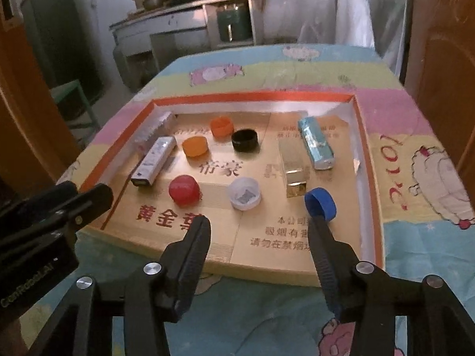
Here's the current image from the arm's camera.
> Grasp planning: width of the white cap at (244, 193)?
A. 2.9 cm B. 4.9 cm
A
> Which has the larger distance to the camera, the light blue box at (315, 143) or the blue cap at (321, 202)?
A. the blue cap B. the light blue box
B
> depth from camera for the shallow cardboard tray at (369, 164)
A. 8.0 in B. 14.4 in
A
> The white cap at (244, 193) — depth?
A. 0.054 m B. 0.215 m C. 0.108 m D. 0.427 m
B
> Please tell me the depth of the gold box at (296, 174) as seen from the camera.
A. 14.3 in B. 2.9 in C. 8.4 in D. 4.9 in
C
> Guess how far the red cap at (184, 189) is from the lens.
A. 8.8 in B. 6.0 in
A
